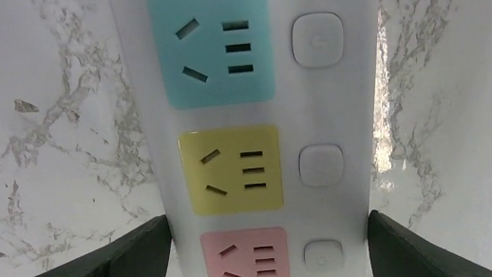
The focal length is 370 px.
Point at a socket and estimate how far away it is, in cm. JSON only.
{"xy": [211, 32], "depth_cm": 10.8}
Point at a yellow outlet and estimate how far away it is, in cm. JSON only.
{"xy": [230, 164], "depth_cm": 12.7}
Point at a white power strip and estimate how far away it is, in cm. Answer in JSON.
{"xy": [249, 43], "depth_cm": 10.9}
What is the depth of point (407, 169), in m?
0.17
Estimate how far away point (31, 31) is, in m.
0.14
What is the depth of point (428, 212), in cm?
17.9
